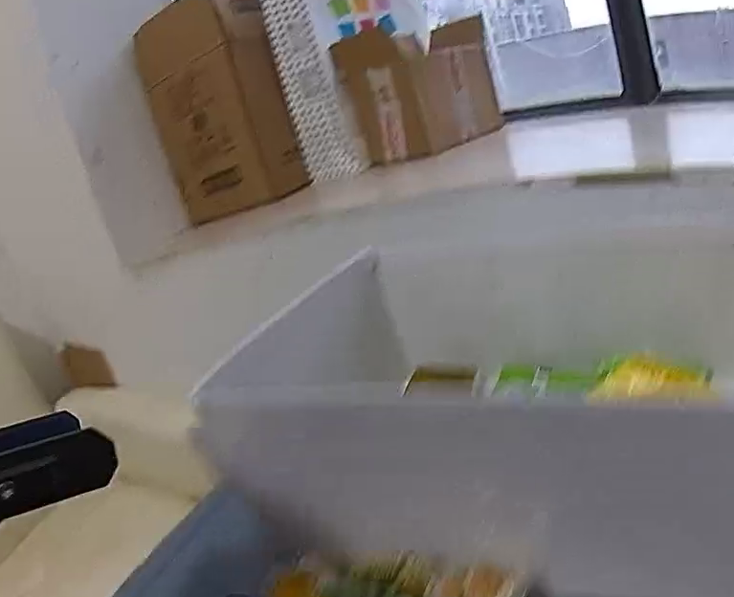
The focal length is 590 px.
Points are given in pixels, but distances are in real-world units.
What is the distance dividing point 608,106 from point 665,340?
0.72 meters

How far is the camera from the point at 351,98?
35.36 inches

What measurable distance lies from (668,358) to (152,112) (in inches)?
37.60

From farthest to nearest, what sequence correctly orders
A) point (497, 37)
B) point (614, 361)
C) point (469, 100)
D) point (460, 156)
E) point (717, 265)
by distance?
point (497, 37) → point (469, 100) → point (460, 156) → point (614, 361) → point (717, 265)

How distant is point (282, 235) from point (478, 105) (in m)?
0.43

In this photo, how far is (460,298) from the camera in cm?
43.8

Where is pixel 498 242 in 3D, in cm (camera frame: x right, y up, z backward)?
(9.0, 4.0, -40.5)

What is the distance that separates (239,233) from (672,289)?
575 mm

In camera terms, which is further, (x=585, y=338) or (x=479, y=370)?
(x=479, y=370)

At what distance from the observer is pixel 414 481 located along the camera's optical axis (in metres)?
0.25

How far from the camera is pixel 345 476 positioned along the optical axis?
27.1 centimetres

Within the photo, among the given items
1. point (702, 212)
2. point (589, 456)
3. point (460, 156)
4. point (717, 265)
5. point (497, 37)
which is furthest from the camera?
point (497, 37)

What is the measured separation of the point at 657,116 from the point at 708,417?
2.288 ft

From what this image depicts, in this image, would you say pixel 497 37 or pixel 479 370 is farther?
pixel 497 37

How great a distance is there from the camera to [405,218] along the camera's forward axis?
0.59 m

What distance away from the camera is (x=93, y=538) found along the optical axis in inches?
37.30

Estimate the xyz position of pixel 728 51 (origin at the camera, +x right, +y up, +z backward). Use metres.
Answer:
(0.562, 0.457, -0.800)

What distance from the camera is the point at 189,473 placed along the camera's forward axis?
3.046 feet

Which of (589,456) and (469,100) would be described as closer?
(589,456)

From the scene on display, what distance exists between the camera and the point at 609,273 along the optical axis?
14.43 inches

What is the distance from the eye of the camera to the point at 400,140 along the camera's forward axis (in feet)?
2.88

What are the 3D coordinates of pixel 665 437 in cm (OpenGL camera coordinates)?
(10.0, -4.5, -17.5)

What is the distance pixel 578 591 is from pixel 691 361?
200 millimetres
